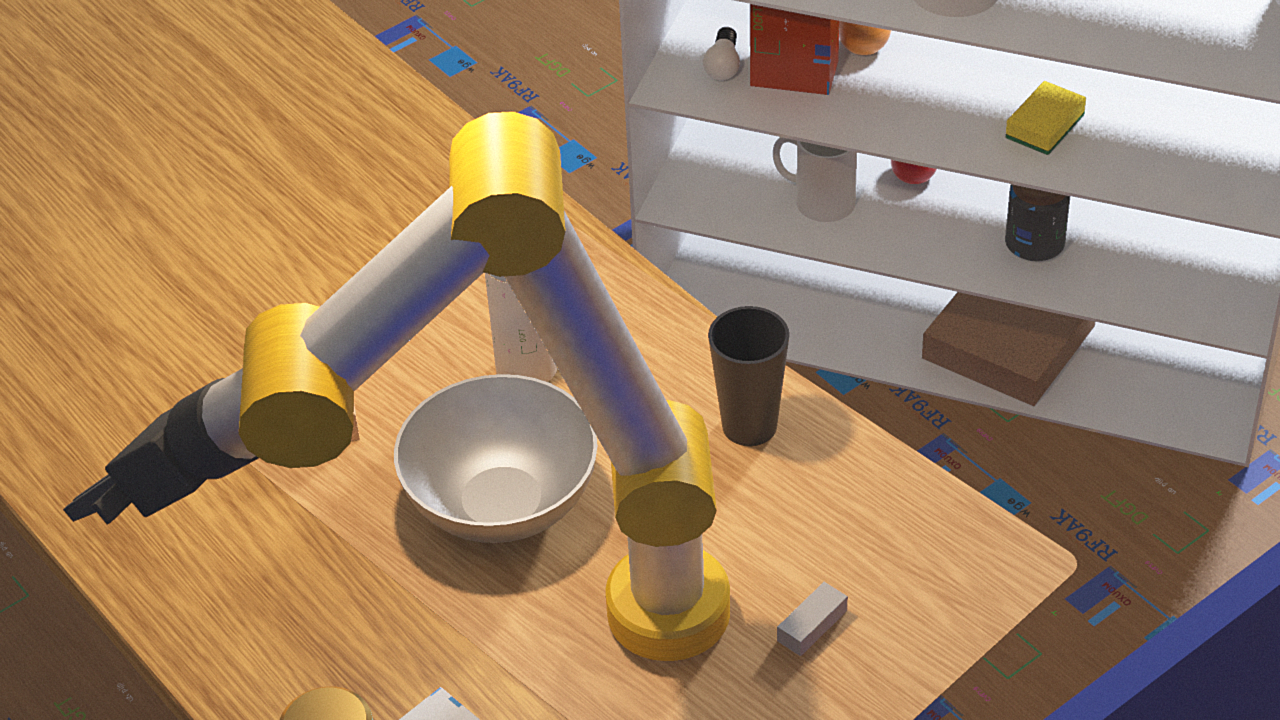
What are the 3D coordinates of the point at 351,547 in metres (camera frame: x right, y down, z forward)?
(-0.232, 0.151, 2.007)

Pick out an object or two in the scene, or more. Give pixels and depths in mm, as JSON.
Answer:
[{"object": "block", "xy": [812, 618], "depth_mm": 1915}]

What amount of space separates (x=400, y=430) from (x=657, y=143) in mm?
1256

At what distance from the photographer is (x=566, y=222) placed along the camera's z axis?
5.383 ft

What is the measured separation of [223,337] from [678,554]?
537mm

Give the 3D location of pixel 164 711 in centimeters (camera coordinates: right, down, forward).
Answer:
(-55.4, 40.9, 290.8)

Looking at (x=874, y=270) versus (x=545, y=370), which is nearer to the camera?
(x=545, y=370)

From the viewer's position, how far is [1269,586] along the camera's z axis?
1.35 m

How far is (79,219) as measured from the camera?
2295 millimetres

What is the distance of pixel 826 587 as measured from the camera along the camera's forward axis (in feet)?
6.35

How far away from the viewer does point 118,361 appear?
2.17 m

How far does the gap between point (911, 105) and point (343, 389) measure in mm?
1548

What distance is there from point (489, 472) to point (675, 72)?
113.2 cm

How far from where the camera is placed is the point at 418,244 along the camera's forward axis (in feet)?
5.24

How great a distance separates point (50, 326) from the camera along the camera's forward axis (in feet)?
7.21

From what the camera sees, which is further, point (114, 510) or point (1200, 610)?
point (114, 510)

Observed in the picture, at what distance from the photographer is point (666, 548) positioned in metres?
1.85

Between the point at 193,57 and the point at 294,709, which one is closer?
the point at 294,709
